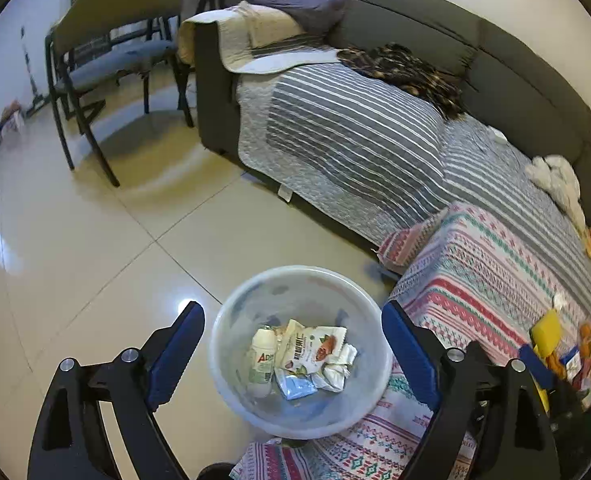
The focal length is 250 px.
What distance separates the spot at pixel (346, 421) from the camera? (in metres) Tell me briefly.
The spot at pixel (346, 421) lies at roughly 0.184 m from the camera.

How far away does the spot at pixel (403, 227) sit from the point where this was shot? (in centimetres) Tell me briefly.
The camera is separated from the spot at pixel (403, 227) by 52.6 cm.

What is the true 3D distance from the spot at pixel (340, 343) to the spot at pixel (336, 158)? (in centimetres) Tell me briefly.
Straight-line distance, the spot at pixel (340, 343) to the spot at pixel (336, 158): 39.4 cm.

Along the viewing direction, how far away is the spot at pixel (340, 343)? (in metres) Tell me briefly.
Seen from the camera, the spot at pixel (340, 343) lies at a depth of 0.314 m.

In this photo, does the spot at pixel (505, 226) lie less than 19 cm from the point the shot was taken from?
No

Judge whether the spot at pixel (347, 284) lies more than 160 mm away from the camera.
Yes

